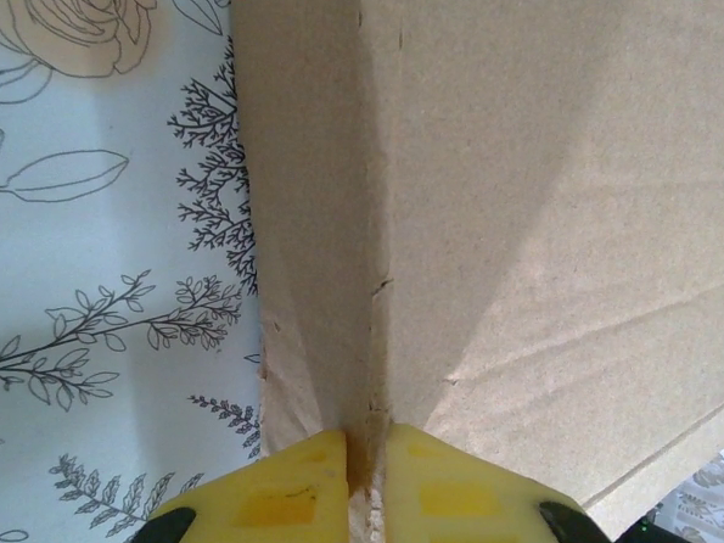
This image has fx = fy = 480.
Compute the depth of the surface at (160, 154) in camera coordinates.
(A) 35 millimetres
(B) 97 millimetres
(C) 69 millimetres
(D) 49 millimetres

(B) 97 millimetres

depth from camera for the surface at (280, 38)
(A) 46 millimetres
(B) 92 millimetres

(B) 92 millimetres

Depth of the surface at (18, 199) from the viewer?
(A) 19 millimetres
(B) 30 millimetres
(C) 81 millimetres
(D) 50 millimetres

(C) 81 millimetres

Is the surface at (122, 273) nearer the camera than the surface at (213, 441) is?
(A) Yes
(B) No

(A) Yes

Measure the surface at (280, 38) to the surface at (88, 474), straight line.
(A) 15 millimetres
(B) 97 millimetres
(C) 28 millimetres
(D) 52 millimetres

(B) 97 millimetres

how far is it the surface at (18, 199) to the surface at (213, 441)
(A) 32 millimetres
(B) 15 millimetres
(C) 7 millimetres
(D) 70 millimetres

(D) 70 millimetres

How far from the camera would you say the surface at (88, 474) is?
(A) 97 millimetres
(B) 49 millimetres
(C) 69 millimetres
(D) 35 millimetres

(A) 97 millimetres

